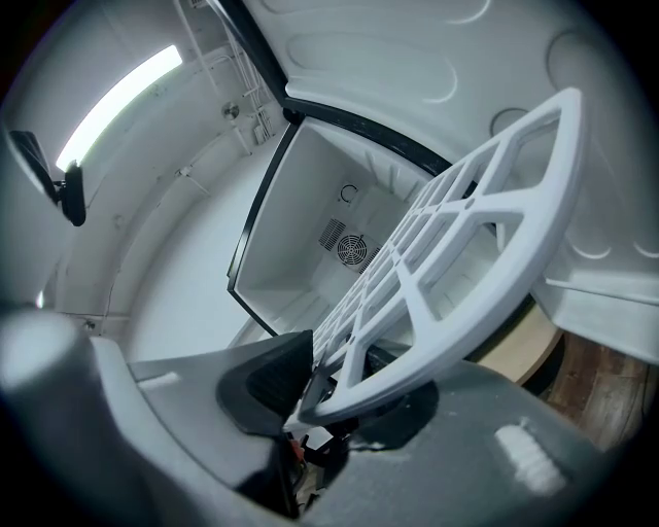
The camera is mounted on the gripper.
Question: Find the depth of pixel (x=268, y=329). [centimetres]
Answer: 30.4cm

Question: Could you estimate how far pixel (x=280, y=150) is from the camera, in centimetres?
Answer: 20.8cm

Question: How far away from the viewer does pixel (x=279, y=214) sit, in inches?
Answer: 11.2in

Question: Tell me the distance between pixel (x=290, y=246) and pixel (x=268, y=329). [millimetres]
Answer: 208mm

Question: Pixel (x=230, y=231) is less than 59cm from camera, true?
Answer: No

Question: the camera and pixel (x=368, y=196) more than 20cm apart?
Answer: Yes

